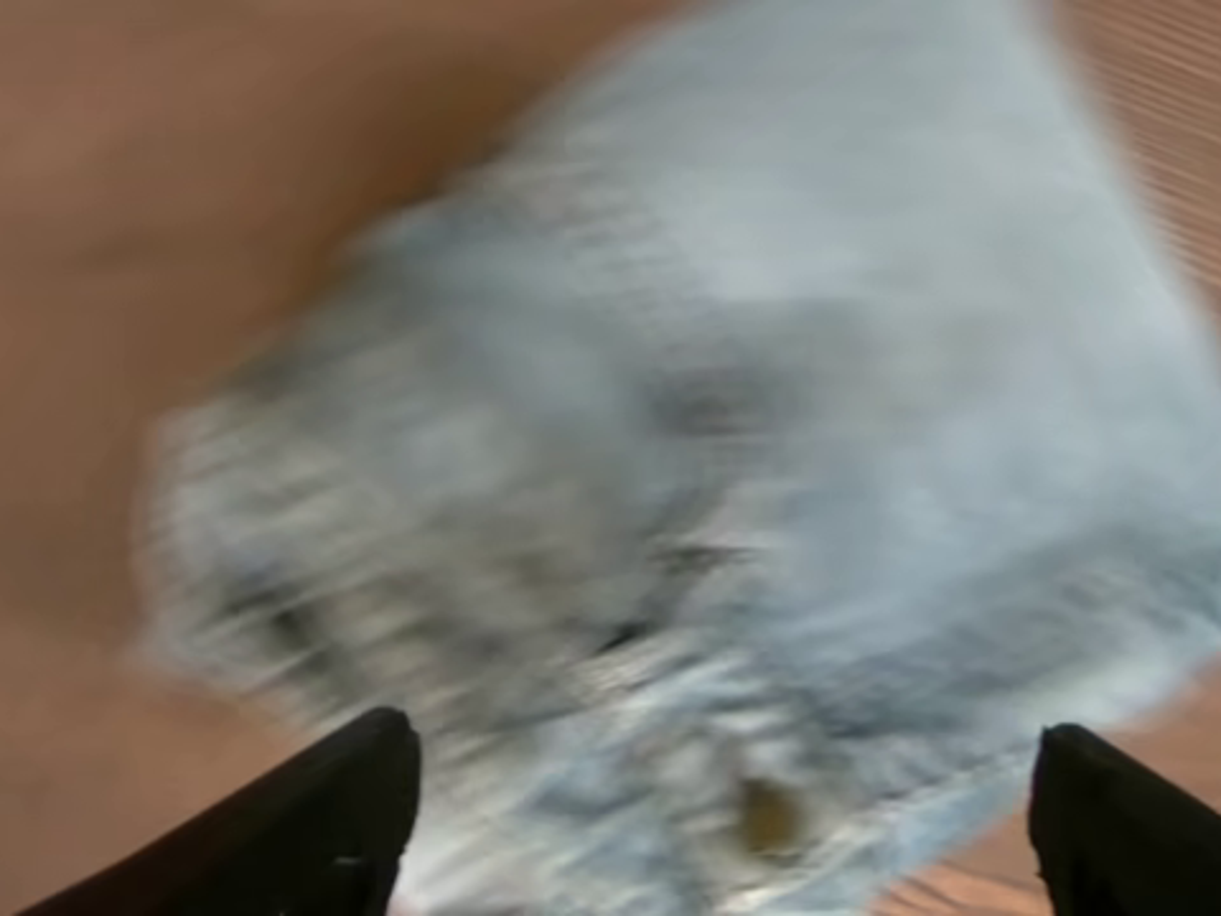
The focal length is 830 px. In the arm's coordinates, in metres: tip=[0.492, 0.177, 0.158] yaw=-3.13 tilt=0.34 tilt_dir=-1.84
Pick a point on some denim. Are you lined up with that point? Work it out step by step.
Denim: at (736, 479)
Going straight down, the gripper lands at: (675, 502)
Offset right in the image ≈ 0.018 m
Offset up in the image ≈ 0.008 m
Image right, in the arm's axes = (cos(yaw), sin(yaw)) = (cos(-3.13), sin(-3.13)) = (-1.000, -0.012)
Image up, in the arm's axes = (-sin(yaw), cos(yaw)) = (0.012, -1.000)
Move = offset right · image right + offset up · image up = 0.018 · (-1.000, -0.012) + 0.008 · (0.012, -1.000) = (-0.018, -0.008) m
New position = tip + move = (0.492, 0.177) + (-0.018, -0.008) = (0.474, 0.169) m
Distance to move = √((-0.018)² + (-0.008)²) = 0.01970 m
Lined up (within 0.02 m)? 0.01970 < 0.02, so yes
